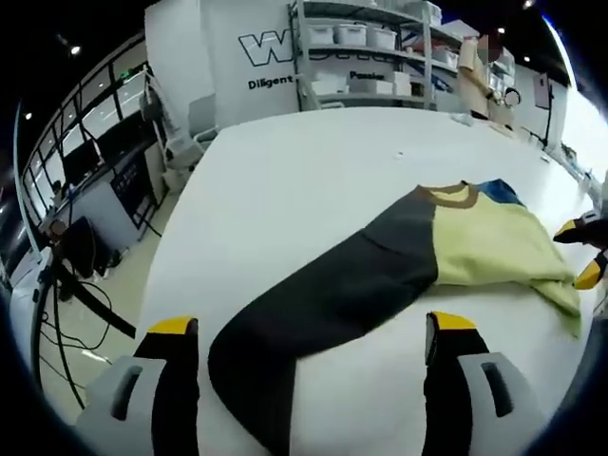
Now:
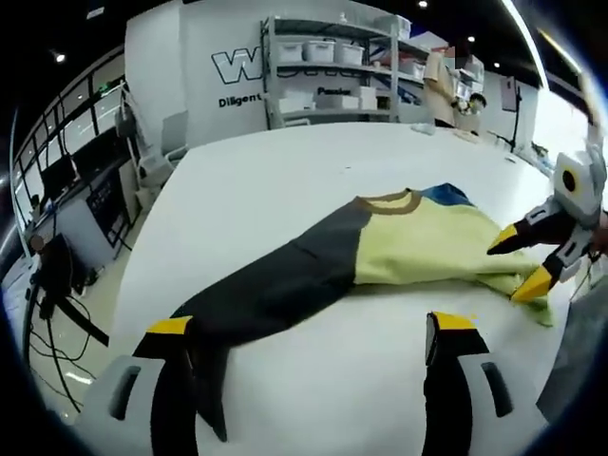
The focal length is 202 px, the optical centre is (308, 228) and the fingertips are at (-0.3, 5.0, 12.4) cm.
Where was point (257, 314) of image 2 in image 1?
[330, 318]
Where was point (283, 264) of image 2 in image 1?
[355, 258]
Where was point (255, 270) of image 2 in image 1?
[324, 264]
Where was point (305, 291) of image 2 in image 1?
[382, 290]
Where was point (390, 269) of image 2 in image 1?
[468, 269]
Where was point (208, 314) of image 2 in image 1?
[272, 321]
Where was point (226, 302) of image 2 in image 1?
[292, 304]
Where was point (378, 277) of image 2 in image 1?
[456, 278]
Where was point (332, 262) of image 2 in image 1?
[409, 258]
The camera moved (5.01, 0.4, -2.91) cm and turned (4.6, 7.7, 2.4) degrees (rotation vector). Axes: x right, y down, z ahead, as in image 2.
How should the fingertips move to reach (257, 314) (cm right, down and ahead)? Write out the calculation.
In image 1: (330, 318)
Lens distortion: too large to triangulate
Depth by eye ≈ 17.8 cm
Right of the camera ≈ -4.9 cm
Down from the camera ≈ 8.4 cm
Offset = (right, down, depth) - fingertips = (-4.9, 8.4, 17.8) - (-0.3, 5.0, 12.4) = (-4.6, 3.4, 5.4) cm
Would closing now pinch that exact spot? no
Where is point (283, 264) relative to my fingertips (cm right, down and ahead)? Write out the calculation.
In image 1: (355, 258)
Lens distortion: small
With the camera's turn undone = (355, 258) rotated by (-4.6, -7.7, -2.4) degrees = (329, 273)
Disparity in x = 329 - 283 = 46 px
Pixels from centre = 329 - 308 = 21 px
Depth = (focal length × move right - pixels from centre × move ahead) / disparity = (202 × 5.01 - 21 × (-2.91)) / 46 = (1012.02 - (-61.11)) / 46 = 1073.13 / 46 = 23.3 cm
Right of the camera = (x - centre x) × depth / focal length = (283 - 308) × 23.3 / 202 = -2.9 cm
Down from the camera = (y - centre y) × depth / focal length = (264 - 228) × 23.3 / 202 = 4.2 cm
Offset = (right, down, depth) - fingertips = (-2.9, 4.2, 23.3) - (-0.3, 5.0, 12.4) = (-2.6, -0.8, 10.9) cm
Would closing now pinch that exact spot? no
